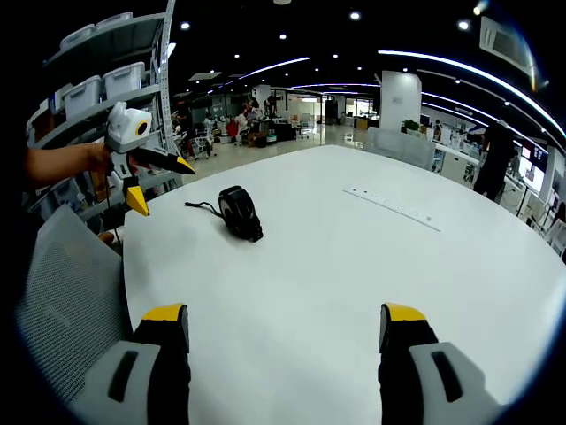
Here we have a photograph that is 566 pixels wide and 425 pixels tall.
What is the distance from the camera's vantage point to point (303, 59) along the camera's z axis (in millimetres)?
3812

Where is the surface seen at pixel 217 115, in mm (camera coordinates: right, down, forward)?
(-2246, -3381, 5156)

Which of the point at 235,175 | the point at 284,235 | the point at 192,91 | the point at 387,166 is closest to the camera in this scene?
the point at 284,235

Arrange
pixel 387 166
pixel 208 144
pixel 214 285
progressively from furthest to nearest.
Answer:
pixel 208 144 → pixel 387 166 → pixel 214 285

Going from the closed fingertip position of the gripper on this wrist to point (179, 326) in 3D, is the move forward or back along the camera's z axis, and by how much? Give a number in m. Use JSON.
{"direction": "back", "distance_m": 0.051}

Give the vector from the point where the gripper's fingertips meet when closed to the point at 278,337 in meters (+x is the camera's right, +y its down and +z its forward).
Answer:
(-0.014, 0.078, 0.063)

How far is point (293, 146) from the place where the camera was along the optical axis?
14.106 ft

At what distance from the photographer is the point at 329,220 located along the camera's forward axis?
395mm

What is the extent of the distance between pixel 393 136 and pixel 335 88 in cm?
581.9

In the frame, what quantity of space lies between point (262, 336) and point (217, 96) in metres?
6.965

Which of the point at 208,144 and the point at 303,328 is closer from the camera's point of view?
the point at 303,328

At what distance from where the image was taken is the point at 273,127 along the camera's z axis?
4696 mm

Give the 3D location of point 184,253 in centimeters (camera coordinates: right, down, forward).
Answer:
(-19.4, 6.6, 31.3)

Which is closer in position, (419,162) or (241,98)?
(419,162)

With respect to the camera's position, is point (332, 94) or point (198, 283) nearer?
point (198, 283)

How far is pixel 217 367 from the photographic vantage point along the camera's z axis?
0.491ft

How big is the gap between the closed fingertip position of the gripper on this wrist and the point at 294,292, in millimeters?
128

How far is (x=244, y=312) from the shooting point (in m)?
0.218

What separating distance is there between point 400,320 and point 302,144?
4.771 metres

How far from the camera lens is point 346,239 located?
341 mm

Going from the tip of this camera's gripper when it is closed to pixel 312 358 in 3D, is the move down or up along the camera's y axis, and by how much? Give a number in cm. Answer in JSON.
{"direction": "down", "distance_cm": 9.3}

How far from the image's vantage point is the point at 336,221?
391 millimetres

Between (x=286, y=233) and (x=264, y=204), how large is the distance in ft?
0.422

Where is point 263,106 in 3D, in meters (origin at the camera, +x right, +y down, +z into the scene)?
(-0.770, -3.670, 5.302)

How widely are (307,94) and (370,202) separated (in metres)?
6.372

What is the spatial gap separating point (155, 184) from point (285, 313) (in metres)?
1.033

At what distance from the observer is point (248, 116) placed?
15.558 ft
